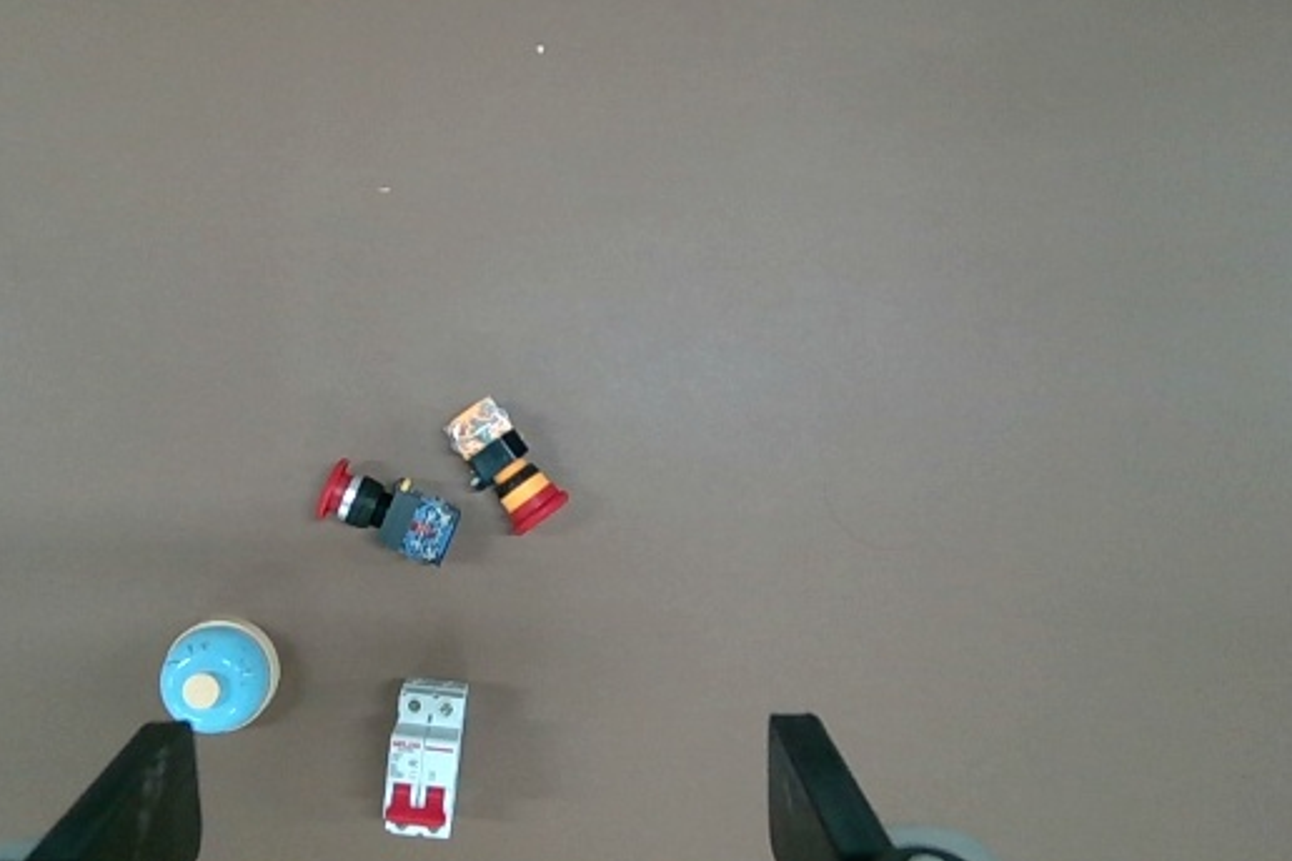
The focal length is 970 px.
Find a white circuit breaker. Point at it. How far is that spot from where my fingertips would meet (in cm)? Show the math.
Where the fingertips would meet: at (482, 734), depth ~ 16.4 cm
White circuit breaker: at (426, 742), depth ~ 50.6 cm
Ahead = object depth - fingertip depth = 50.6 - 16.4 = 34.2 cm
Right of the fingertips ~ -5.2 cm
Down from the fingertips ~ 12.9 cm
Total distance = sqrt(ahead**2 + right**2 + down**2) = sqrt(34.2**2 + (-5.2)**2 + 12.9**2) = 36.9 cm
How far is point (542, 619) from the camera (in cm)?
57.1
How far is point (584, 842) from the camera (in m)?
0.564
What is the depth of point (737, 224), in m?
0.585
